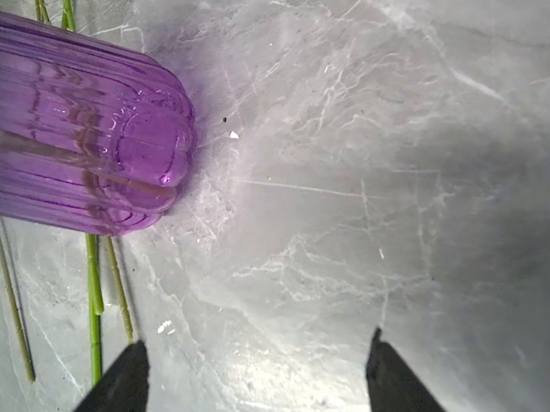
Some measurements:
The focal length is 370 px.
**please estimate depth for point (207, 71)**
I'd estimate 225 millimetres.

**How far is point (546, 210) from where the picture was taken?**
Looks like 139 millimetres.

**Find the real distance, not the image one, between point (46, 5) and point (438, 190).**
396 millimetres or so.

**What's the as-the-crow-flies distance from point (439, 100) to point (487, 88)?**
I'd say 18 millimetres.

